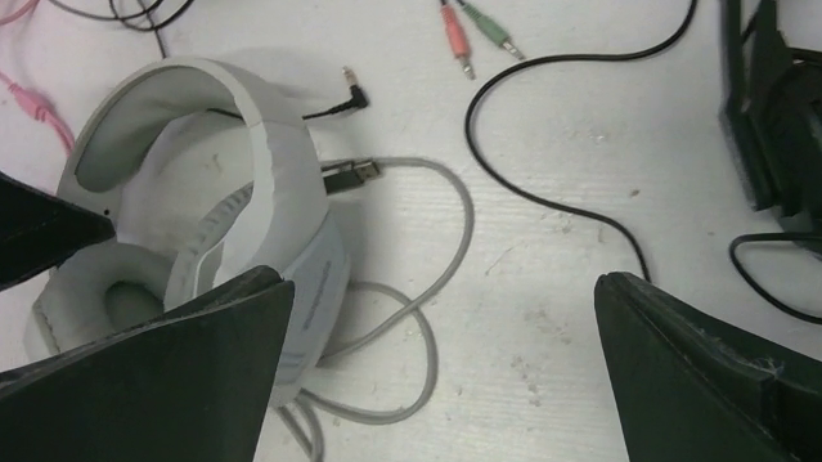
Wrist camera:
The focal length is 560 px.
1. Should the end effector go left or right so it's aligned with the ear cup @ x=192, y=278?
Confirmed: left.
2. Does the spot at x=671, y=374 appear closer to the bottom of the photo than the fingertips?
Yes.
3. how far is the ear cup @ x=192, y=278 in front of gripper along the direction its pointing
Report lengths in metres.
0.073 m more.
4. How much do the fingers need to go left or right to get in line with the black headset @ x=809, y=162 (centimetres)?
From here, 14.4 cm right.
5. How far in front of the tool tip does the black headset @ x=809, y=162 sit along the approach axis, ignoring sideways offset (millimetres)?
72 mm along the approach axis.
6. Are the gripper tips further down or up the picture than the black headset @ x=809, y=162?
In the picture, the gripper tips appear further down.
